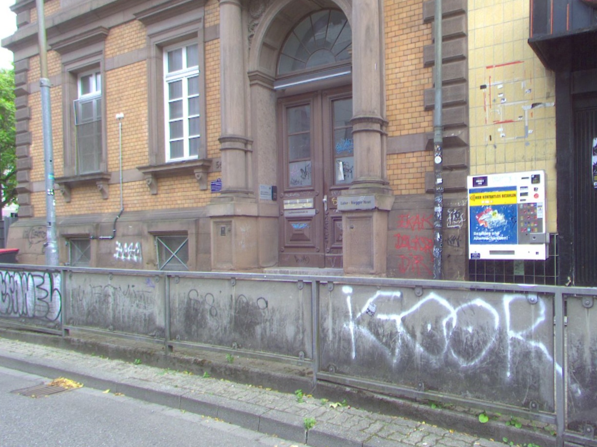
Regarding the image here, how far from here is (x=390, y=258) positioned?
6734 millimetres

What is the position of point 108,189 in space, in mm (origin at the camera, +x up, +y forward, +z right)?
(697, 11032, -4042)

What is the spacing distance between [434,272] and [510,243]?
1.15 meters

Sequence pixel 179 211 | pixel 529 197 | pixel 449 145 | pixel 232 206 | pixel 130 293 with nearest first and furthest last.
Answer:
1. pixel 529 197
2. pixel 130 293
3. pixel 449 145
4. pixel 232 206
5. pixel 179 211

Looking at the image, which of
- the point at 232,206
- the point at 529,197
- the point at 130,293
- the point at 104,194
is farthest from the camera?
the point at 104,194

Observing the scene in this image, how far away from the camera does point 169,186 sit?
9946mm

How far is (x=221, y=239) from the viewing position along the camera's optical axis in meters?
8.38

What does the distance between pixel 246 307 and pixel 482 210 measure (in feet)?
10.1

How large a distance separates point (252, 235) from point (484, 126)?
13.8ft

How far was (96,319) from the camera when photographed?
20.9ft

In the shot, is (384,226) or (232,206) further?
(232,206)

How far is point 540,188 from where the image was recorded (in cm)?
530

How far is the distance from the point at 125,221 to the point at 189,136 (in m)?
2.20

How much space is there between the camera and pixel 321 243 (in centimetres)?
837

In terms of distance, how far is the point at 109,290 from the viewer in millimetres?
6187

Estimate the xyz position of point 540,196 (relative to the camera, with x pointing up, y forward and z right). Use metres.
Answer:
(0.31, 5.32, 2.84)

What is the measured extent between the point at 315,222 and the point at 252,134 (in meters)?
1.85

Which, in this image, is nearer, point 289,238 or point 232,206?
point 232,206

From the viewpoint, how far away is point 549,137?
570 cm

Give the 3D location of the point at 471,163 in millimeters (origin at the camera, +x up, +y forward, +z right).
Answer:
(794, 6300, 2352)

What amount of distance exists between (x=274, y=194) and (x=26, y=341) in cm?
428

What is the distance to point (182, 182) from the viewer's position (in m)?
9.73

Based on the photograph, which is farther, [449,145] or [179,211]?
[179,211]
